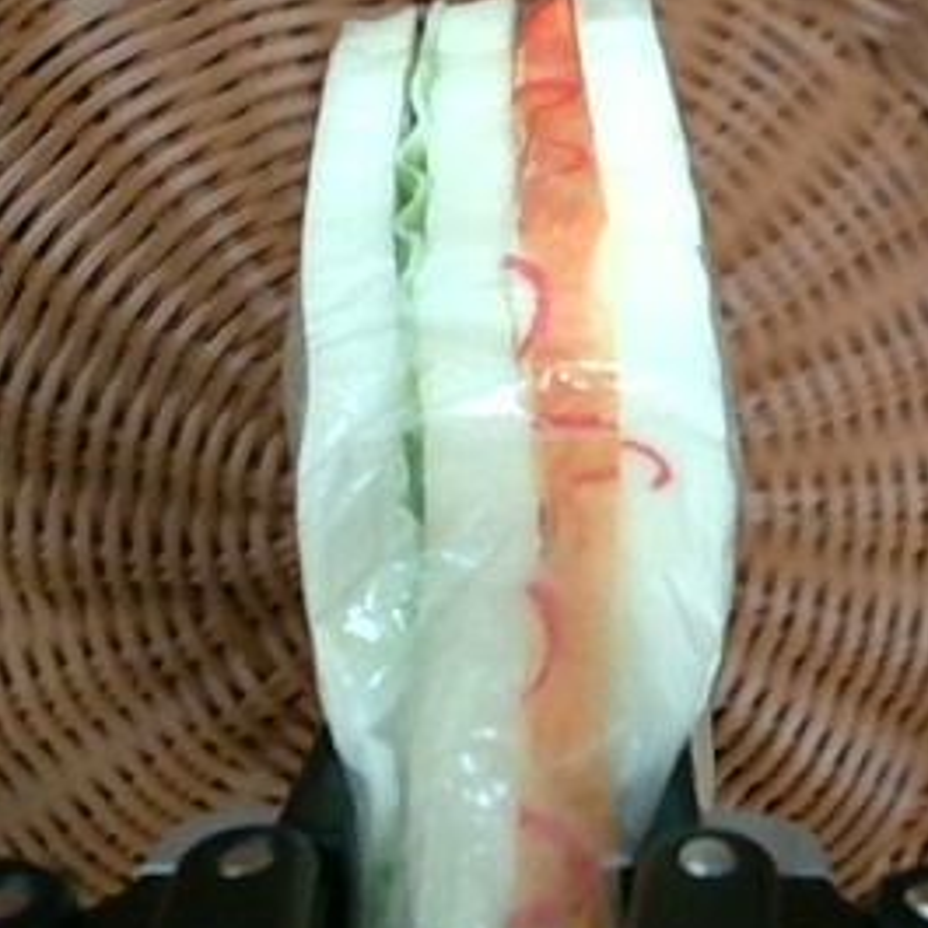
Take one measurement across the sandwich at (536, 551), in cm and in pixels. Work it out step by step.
Real span ≈ 4.5 cm
Opposite edges: (299, 551), (733, 551)
Span in the image = 733 - 299 = 434 px
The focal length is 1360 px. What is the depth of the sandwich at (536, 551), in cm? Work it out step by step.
Distance from the camera = focal length · real span / span in the image = 1360 · 4.5 / 434 = 14.1 cm
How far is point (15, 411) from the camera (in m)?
0.227
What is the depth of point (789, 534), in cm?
24.0
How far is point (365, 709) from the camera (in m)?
0.133
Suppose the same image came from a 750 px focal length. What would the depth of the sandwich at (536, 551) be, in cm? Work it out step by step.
Distance from the camera = focal length · real span / span in the image = 750 · 4.5 / 434 = 7.8 cm
